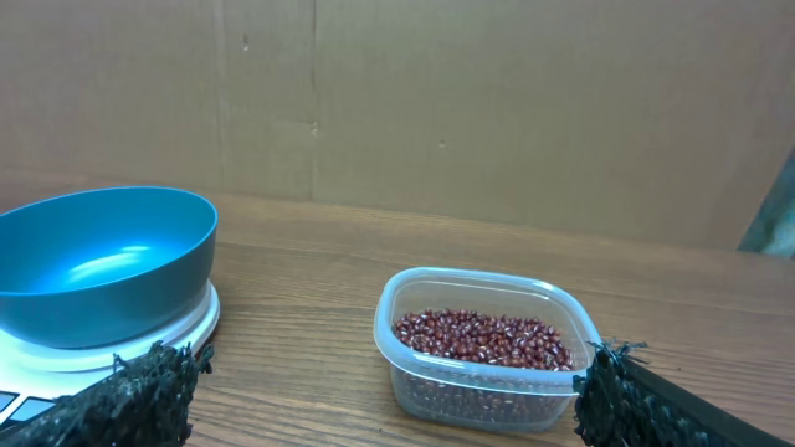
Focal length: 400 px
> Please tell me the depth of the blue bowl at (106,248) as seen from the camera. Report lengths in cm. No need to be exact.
37 cm
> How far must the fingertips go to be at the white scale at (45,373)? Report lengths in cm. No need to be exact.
31 cm
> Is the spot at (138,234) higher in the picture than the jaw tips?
yes
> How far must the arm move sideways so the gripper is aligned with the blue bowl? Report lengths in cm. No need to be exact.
left 27 cm
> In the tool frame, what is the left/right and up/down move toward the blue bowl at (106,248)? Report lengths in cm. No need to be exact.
left 27 cm / down 11 cm
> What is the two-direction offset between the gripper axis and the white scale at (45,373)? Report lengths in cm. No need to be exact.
left 24 cm / down 14 cm
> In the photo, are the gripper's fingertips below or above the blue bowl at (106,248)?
below
